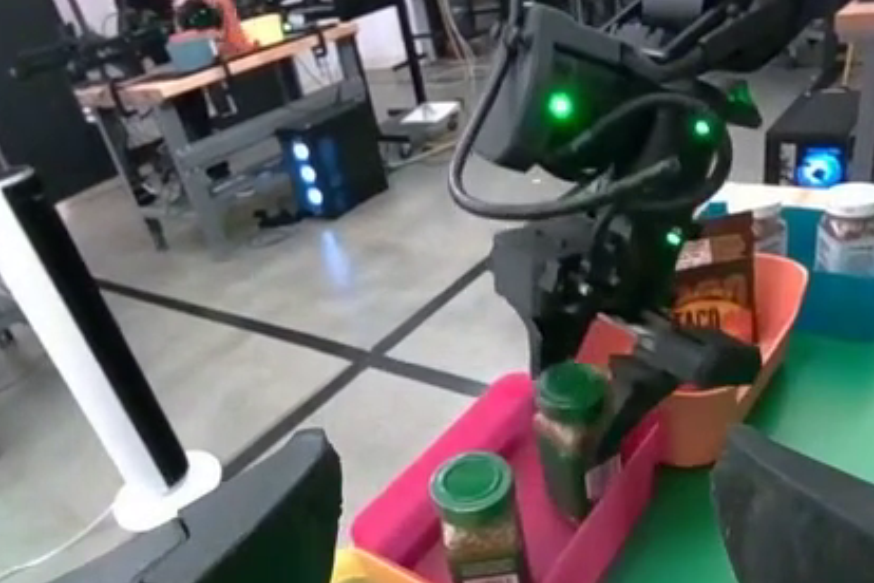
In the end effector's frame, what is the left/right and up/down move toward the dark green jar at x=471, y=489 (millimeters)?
left by 6; down by 139
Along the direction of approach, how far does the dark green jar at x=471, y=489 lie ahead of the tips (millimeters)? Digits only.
216
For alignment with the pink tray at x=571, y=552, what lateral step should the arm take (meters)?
right by 0.048
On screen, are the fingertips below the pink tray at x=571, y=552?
no
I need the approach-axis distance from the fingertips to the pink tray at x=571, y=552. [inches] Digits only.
8.4
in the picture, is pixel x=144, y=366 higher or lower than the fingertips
higher
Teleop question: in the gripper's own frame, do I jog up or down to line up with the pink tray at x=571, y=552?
down
